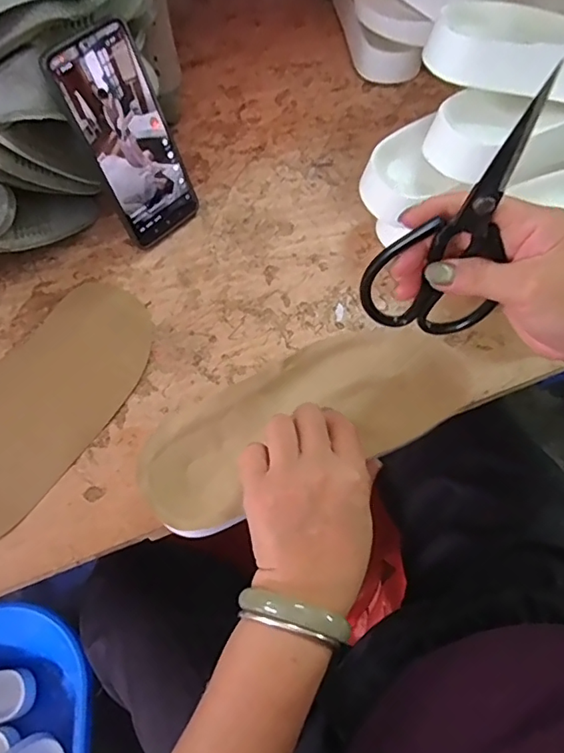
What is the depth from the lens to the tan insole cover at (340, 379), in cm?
38.7
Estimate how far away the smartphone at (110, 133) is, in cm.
44.8
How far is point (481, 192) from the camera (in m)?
0.299
